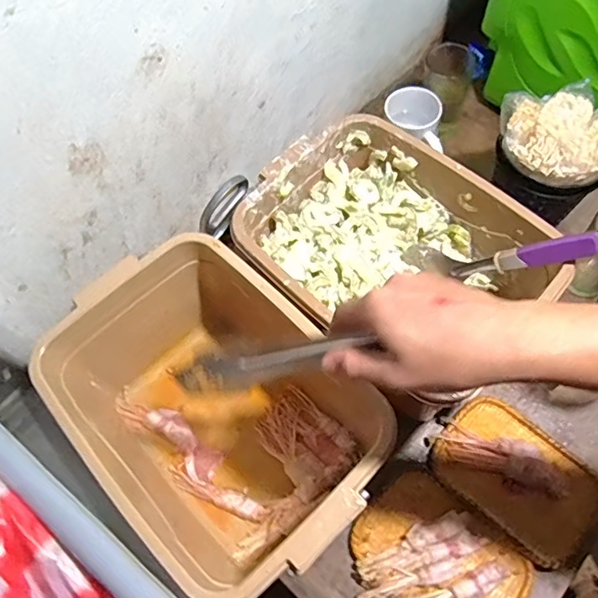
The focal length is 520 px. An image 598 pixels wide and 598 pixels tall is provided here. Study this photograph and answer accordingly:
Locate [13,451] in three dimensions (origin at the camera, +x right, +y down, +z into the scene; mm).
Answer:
(-219, 117, 404)

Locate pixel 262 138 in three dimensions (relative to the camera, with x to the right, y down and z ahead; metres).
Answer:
(-0.051, -0.225, 0.728)

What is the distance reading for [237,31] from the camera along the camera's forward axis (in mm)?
577

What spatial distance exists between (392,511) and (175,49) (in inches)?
21.85

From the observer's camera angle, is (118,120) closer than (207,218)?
Yes

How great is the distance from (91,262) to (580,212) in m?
0.715

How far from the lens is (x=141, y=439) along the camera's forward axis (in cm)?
66.9

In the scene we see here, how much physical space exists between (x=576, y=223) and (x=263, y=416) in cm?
56.8

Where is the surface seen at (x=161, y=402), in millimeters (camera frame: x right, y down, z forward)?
(-181, 137, 692)

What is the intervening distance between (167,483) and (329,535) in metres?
0.270

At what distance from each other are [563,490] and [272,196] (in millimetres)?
476

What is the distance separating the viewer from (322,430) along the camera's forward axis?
2.123ft

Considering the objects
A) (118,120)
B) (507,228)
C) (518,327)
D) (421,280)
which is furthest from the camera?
(507,228)

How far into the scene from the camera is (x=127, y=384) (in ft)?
2.258

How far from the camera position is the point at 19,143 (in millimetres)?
469

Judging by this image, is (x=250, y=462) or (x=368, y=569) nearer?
(x=368, y=569)

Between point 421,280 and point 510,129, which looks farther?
point 510,129

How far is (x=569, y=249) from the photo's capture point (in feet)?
1.695

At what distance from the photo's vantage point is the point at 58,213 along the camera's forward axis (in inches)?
21.62

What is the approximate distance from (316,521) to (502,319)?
0.250 meters

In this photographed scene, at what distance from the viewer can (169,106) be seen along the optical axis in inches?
22.22

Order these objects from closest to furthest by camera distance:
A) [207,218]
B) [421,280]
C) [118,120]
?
[421,280]
[118,120]
[207,218]

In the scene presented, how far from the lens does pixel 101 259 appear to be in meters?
0.631
